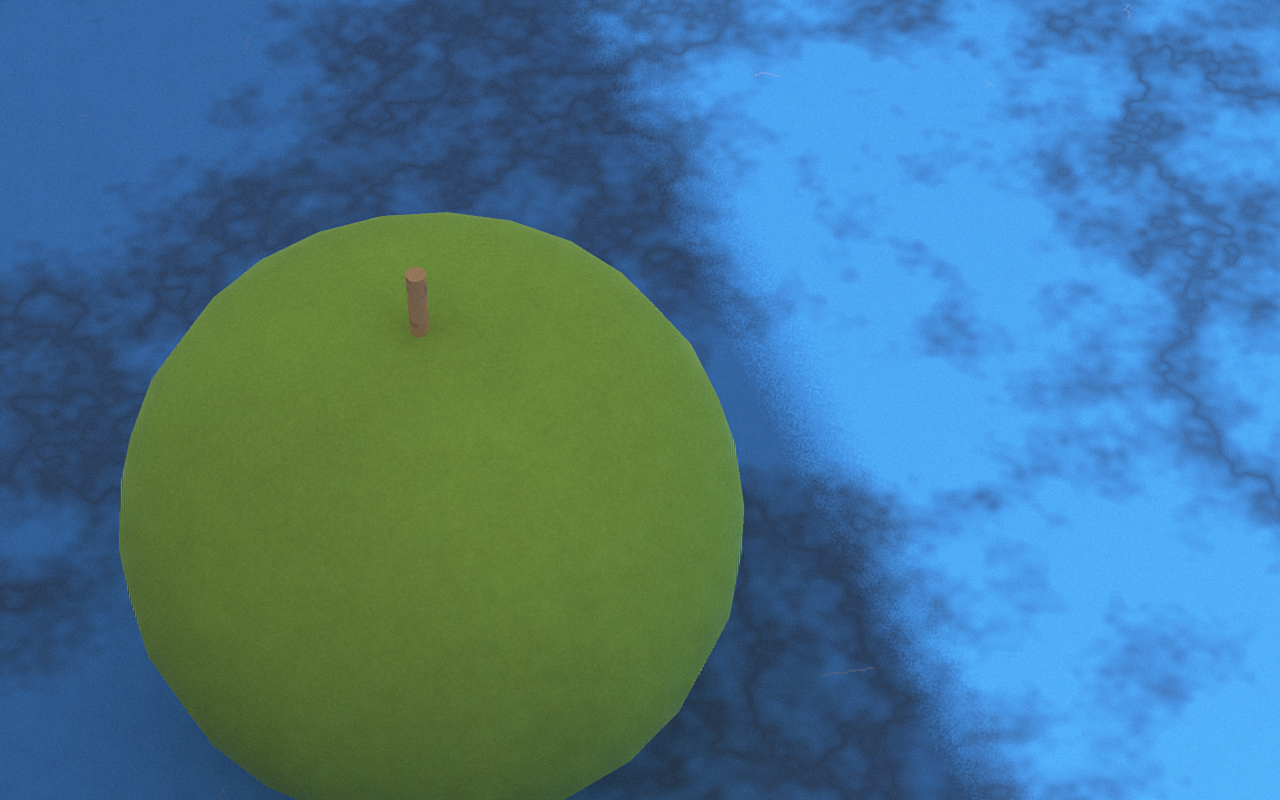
(1) From where the camera stands, is the point at 915,619 or the point at 380,798 closer?
A) the point at 915,619
B) the point at 380,798
Solution: B) the point at 380,798
(2) Report the depth value at the point at 22,656.
A) 11 cm
B) 43 cm
C) 22 cm
D) 86 cm
Solution: B) 43 cm
(3) What's the distance from my viewpoint to the point at 511,684?
A) 57 cm
B) 37 cm
Solution: B) 37 cm
(4) The point at 292,251 vs the point at 1238,334, which is nearer the lens?
A) the point at 1238,334
B) the point at 292,251
Solution: B) the point at 292,251
(5) From this vantage point, how far off is the point at 874,400?
A) 67 cm
B) 47 cm
Solution: B) 47 cm
(6) how far the point at 1238,334 from the point at 292,251
A) 33 cm
B) 16 cm
Solution: B) 16 cm
